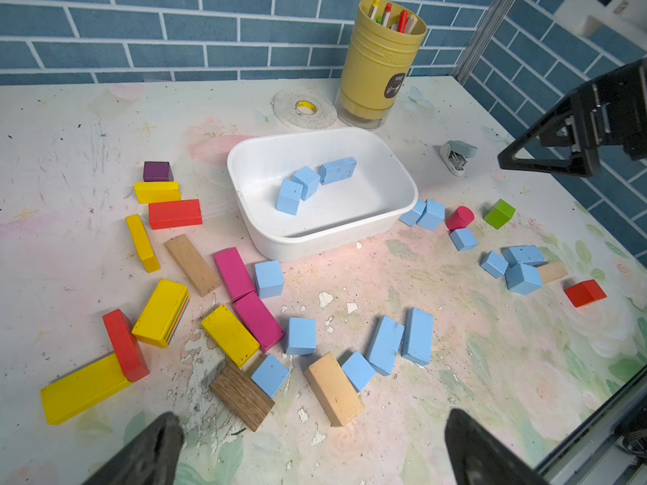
### Give the 3D distance separating the point at (47, 142) and the point at (193, 112). (Unit: inches)
7.8

### depth from camera for the point at (188, 147)
(Unit: inches)
16.2

### Estimate the distance that separates the point at (188, 147) and the point at (506, 296). (Unit: inches)
20.6

### What's the depth to the point at (500, 399), in inches?
12.8

### in the picture how much farther away the point at (497, 373) is than the point at (98, 265)
(Unit: inches)
2.2

